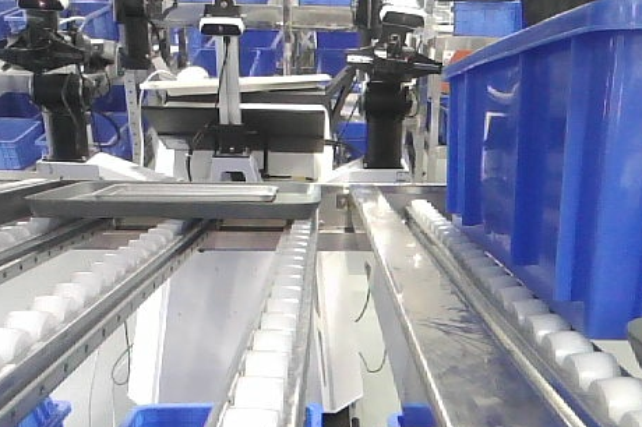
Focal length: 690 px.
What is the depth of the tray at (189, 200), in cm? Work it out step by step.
Real span ≈ 34.7 cm
Endpoints: (27, 199), (318, 201)
Apparent span = √((318 - 27)² + (201 - 199)²) = 291 px
Depth = focal length · real span / apparent span = 690 · 34.7 / 291 = 82.3 cm
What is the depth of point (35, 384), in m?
0.370
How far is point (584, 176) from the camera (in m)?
0.373
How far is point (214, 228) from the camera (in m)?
0.907
